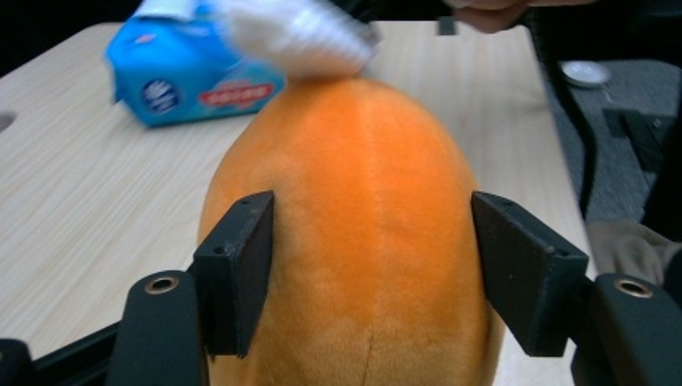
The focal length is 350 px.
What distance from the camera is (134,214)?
242mm

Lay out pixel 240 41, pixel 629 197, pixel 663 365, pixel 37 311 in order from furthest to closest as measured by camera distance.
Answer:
1. pixel 629 197
2. pixel 37 311
3. pixel 240 41
4. pixel 663 365

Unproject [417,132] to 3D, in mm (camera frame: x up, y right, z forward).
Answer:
(17, 21, 96)

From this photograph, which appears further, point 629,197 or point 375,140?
point 629,197

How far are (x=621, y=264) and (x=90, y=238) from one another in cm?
42.9

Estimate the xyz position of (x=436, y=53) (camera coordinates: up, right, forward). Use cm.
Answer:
(14.2, 9.7, 35.5)

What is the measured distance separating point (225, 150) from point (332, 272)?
8.91 inches

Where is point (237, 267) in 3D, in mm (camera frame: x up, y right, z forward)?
(-14, -20, 66)

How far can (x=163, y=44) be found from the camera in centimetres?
27.2

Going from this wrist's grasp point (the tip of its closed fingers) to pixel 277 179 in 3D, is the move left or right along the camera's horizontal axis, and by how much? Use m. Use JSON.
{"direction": "left", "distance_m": 0.027}

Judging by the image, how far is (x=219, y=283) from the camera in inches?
2.59

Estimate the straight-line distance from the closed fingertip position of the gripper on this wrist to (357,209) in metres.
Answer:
0.031

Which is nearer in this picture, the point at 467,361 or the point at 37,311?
the point at 467,361

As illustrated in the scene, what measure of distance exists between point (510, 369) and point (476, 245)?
98mm

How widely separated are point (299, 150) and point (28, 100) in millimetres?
440

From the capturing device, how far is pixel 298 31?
0.350 feet

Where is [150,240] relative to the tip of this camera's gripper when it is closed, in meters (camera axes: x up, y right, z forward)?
(-0.023, -0.133, 0.112)

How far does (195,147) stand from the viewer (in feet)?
0.943

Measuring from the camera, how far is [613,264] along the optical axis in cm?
31.4

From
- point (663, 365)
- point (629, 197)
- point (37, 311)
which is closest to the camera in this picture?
point (663, 365)

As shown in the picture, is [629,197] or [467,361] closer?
[467,361]

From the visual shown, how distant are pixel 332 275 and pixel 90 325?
180mm

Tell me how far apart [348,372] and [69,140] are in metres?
0.354

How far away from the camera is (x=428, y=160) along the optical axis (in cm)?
9.2

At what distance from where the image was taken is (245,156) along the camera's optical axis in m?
0.109

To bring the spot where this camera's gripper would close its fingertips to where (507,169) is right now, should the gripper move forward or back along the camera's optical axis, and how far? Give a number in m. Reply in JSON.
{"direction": "forward", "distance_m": 0.124}

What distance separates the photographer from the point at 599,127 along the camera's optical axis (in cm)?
121.2
